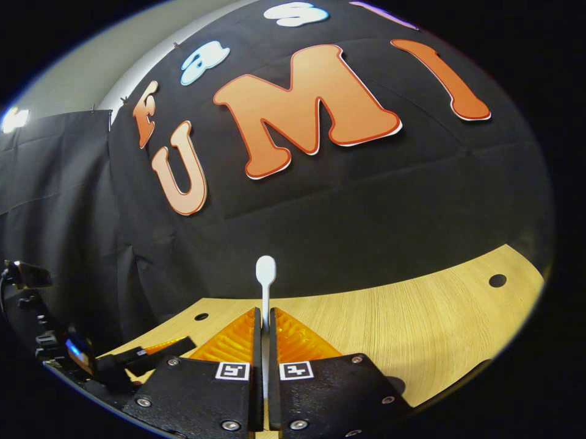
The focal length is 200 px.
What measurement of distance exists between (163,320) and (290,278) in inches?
26.06

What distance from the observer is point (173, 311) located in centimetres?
64.2

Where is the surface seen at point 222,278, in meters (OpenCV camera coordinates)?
(-0.235, 0.229, 0.608)

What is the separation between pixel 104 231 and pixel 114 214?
104mm

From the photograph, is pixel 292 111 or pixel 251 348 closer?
pixel 251 348

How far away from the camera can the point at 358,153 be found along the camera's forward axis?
35.2cm

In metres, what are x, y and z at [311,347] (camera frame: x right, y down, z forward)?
(0.014, 0.080, 0.087)

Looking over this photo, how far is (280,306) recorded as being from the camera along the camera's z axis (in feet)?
1.710

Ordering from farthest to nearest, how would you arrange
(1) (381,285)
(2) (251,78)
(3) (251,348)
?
1. (1) (381,285)
2. (2) (251,78)
3. (3) (251,348)

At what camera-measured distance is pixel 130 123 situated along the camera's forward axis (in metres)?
0.554

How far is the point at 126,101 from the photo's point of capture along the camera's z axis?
0.517 meters

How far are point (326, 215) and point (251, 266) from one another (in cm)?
28.1

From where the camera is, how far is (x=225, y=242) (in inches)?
21.59

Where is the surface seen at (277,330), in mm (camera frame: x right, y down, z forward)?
(-7, 81, 107)

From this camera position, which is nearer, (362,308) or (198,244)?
(362,308)

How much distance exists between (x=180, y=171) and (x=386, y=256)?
0.633m

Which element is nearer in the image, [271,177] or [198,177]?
[271,177]

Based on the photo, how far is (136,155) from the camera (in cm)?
58.2

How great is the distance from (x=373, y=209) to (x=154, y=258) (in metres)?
0.773

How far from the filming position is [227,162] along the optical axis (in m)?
0.452

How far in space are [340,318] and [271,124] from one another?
518 millimetres

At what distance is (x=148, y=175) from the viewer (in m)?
0.598

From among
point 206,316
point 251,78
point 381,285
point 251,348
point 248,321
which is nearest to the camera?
point 251,348
